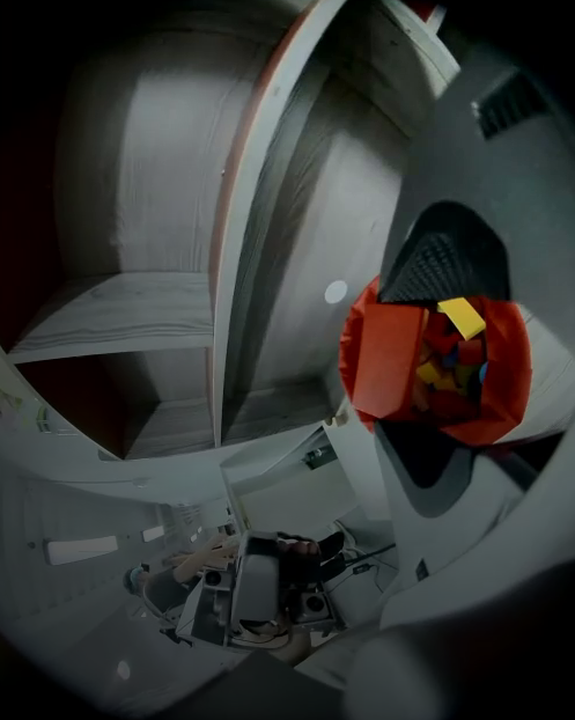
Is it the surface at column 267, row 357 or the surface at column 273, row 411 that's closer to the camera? surface at column 267, row 357
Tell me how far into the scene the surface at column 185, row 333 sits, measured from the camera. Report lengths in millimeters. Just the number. 122
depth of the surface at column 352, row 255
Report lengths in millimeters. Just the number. 251
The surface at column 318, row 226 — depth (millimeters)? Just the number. 198
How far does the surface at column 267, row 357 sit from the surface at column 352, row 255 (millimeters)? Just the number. 252
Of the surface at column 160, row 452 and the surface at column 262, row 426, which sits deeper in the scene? surface at column 262, row 426
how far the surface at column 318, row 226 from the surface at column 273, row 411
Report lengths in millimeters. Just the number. 395
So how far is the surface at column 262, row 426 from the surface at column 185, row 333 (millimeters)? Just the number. 327
